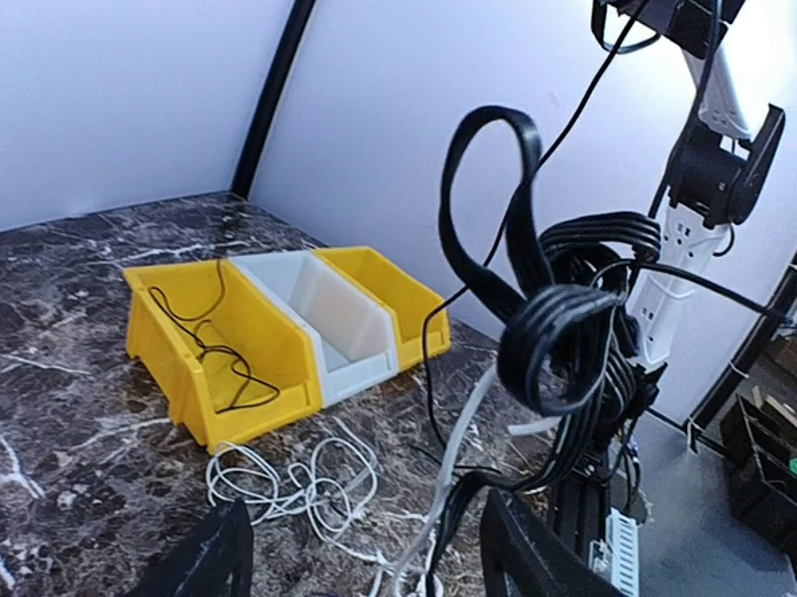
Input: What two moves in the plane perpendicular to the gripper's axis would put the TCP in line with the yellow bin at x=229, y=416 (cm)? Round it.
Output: left: 10 cm, down: 14 cm
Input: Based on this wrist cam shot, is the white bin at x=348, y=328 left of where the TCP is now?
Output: yes
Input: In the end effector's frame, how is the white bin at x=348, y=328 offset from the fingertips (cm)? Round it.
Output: left: 1 cm, down: 18 cm, forward: 39 cm
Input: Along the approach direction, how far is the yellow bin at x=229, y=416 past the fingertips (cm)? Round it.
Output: ~19 cm
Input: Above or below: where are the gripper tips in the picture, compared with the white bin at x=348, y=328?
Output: below
